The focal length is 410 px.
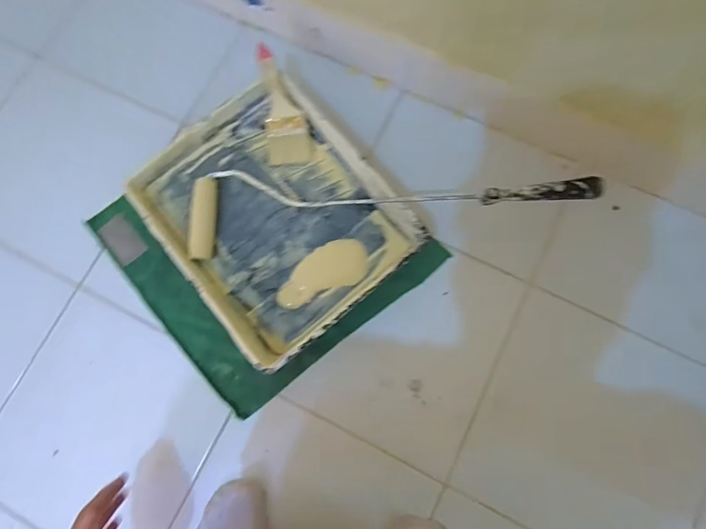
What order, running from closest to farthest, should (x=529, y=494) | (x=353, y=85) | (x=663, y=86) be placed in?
(x=663, y=86), (x=529, y=494), (x=353, y=85)

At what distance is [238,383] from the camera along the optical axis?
1.856 ft

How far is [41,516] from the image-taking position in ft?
1.782

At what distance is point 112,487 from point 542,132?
75.7 cm

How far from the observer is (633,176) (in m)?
0.546

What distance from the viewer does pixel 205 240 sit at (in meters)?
0.563

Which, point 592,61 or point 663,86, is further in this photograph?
point 592,61

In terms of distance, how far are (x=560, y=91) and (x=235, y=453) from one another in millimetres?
695

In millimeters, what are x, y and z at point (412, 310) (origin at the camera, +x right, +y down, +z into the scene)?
(85, 67, 583)

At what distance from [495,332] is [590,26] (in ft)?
1.450

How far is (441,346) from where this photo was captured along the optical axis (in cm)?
56.9

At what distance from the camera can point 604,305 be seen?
552 millimetres

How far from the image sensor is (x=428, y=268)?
59.3 cm

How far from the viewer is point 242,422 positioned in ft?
1.850

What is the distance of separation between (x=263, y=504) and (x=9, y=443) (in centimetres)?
36.5

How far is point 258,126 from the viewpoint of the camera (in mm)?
608

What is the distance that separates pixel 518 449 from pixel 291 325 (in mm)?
369

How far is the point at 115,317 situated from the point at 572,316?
665 mm

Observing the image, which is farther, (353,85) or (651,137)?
(353,85)

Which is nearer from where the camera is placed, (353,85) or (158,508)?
(158,508)

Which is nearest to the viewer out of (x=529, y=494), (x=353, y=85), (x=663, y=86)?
(x=663, y=86)

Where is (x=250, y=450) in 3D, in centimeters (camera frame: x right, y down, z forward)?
(-13.8, 25.0, 54.8)

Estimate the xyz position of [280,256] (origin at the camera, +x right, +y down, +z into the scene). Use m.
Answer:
(-0.104, -0.011, 0.583)
